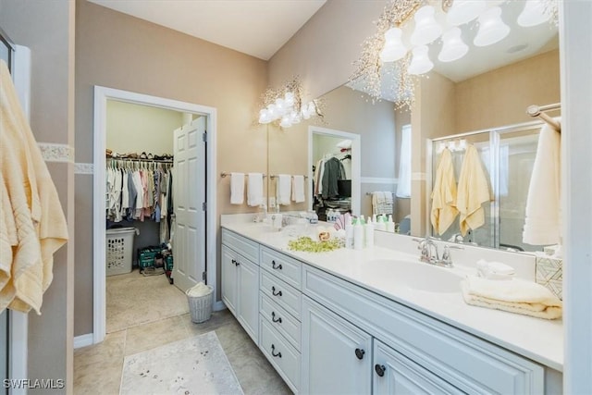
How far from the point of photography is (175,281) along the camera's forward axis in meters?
3.25

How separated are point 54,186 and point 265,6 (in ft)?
6.75

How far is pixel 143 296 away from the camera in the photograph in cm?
289

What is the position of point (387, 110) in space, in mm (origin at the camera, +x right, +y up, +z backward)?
(599, 571, -1611)

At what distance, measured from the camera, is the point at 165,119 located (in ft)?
14.3

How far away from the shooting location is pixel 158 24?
2328 millimetres

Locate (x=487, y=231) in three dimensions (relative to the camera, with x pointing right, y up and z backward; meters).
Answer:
(0.91, -0.16, -1.16)

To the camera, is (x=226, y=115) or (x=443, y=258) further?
(x=226, y=115)

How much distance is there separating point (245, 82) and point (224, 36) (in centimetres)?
48

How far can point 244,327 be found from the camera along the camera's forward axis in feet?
6.57

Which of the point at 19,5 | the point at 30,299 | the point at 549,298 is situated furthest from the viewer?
the point at 19,5

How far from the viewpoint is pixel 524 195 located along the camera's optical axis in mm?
1030

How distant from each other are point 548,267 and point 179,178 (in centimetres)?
337

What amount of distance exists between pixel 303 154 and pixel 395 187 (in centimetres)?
107

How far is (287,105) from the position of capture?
2.48 metres

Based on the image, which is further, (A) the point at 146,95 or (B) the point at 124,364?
(A) the point at 146,95

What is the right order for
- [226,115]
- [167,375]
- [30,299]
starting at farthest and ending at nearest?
[226,115]
[167,375]
[30,299]

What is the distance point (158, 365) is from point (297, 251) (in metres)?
1.36

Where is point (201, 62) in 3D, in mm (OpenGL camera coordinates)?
(-984, 1402, -2545)

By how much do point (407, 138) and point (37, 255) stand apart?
186 centimetres

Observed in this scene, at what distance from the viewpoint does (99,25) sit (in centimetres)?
210

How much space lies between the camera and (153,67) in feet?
7.61

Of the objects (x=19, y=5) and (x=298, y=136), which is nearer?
(x=19, y=5)
